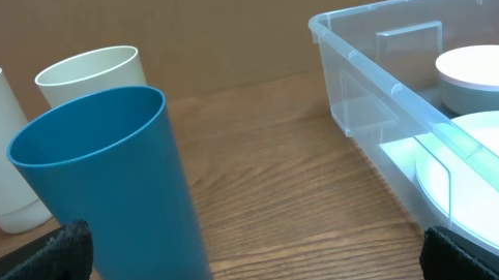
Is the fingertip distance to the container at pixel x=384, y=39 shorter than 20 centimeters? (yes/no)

No

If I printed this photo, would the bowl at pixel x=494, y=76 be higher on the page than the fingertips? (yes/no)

Yes.

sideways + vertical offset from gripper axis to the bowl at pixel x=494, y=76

The in-plane displacement from the gripper axis to the bowl at pixel x=494, y=76 amounts to 26.2 centimeters to the right and 5.0 centimeters down.

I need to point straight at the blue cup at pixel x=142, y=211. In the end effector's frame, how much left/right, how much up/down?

It's 6.7 centimeters to the left and 5.8 centimeters down in the gripper's frame.

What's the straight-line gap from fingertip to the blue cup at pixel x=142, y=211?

It measures 11.7 centimeters.

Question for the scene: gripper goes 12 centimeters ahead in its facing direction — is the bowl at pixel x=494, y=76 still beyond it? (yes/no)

Yes

